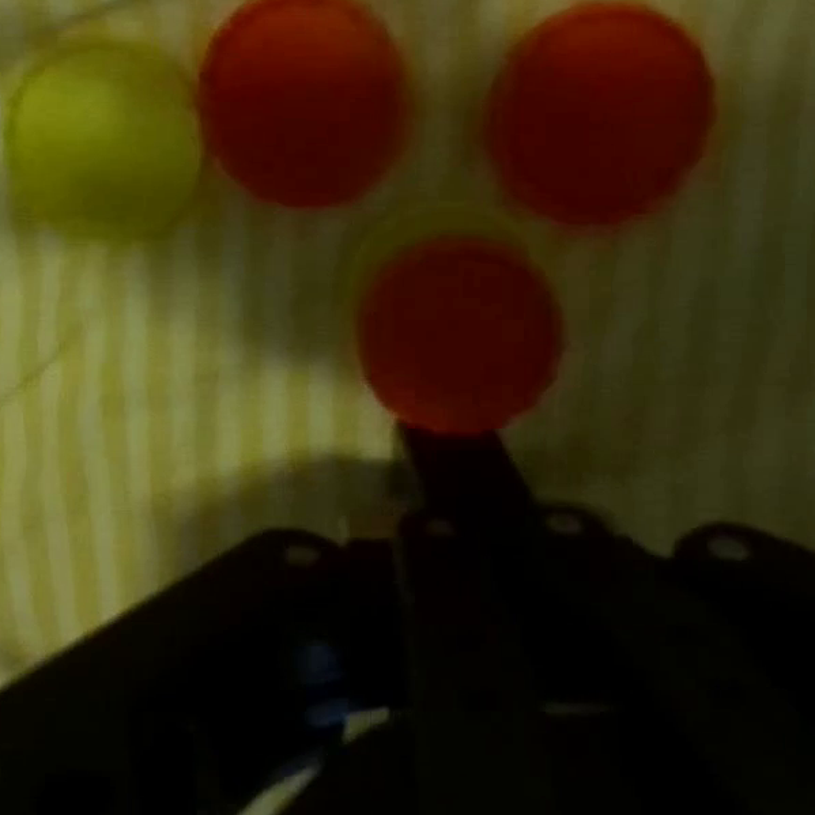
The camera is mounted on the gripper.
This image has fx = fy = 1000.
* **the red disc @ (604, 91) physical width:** 3.2 centimetres
